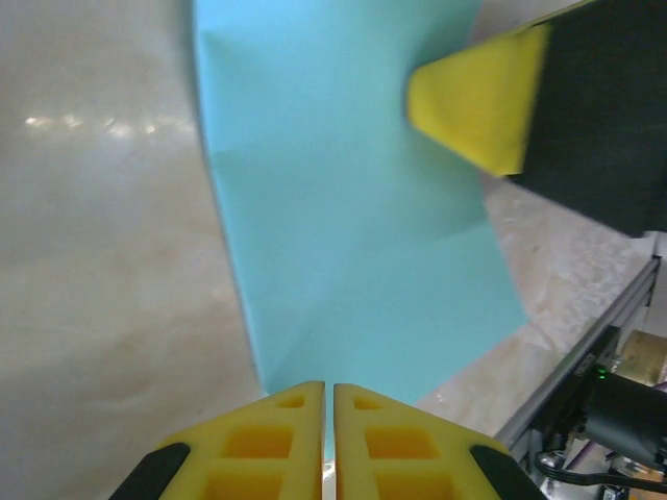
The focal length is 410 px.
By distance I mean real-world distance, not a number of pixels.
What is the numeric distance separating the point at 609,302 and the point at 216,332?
1.393ft

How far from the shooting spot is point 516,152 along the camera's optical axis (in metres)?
0.099

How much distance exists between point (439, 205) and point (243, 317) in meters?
0.084

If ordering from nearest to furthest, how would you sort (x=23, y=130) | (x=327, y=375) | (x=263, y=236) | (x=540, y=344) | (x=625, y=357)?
(x=23, y=130), (x=263, y=236), (x=327, y=375), (x=540, y=344), (x=625, y=357)

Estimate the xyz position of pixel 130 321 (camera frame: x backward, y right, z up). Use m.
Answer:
(-0.080, -0.039, -0.013)

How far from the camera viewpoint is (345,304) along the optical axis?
0.124m

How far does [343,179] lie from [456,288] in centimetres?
8.5

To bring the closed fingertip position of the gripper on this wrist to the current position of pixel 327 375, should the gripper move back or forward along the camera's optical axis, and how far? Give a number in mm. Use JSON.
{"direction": "forward", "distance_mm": 32}

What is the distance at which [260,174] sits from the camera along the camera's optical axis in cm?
9.3

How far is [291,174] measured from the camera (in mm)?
99

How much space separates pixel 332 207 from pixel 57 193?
0.064 meters

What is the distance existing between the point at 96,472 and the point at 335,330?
6.7cm

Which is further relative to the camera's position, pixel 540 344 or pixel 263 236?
pixel 540 344

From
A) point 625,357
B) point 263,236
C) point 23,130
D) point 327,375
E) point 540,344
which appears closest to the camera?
point 23,130

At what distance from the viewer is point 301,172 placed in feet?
0.331

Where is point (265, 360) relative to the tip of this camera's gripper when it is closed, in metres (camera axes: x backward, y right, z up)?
(-0.013, -0.017, 0.006)

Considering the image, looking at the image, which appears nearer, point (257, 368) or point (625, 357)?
point (257, 368)

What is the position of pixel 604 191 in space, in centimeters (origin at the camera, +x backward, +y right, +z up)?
(-9.7, 6.6, 1.5)

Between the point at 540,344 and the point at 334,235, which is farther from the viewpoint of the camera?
the point at 540,344

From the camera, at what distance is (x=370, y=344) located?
5.39 inches

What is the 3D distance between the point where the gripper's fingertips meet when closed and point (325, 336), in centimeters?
2.9

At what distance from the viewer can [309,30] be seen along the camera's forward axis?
0.306 feet

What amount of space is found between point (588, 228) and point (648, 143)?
228 millimetres

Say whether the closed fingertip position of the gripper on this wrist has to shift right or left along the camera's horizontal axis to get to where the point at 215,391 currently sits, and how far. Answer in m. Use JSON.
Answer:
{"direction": "left", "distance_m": 0.027}

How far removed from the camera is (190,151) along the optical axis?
0.265 feet

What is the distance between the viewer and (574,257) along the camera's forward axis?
0.279 metres

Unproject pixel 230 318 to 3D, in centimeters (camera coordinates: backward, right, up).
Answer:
(-9.6, -2.3, -1.5)
